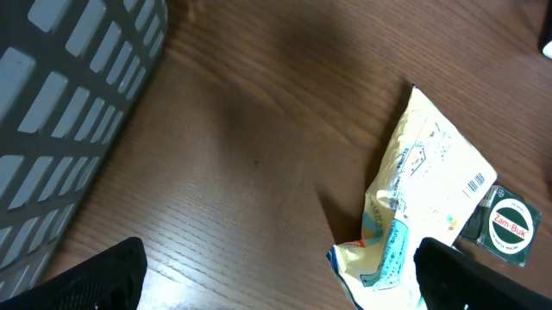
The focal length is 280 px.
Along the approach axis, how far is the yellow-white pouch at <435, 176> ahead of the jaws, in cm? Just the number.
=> 14.5
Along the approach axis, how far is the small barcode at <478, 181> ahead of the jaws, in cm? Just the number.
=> 15.7
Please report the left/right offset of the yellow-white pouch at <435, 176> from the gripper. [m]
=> right: 0.142
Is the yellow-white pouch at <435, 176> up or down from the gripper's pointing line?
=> down
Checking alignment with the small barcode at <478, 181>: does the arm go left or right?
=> right
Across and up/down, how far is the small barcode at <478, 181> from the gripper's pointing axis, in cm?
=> right: 19.2, down: 6.7
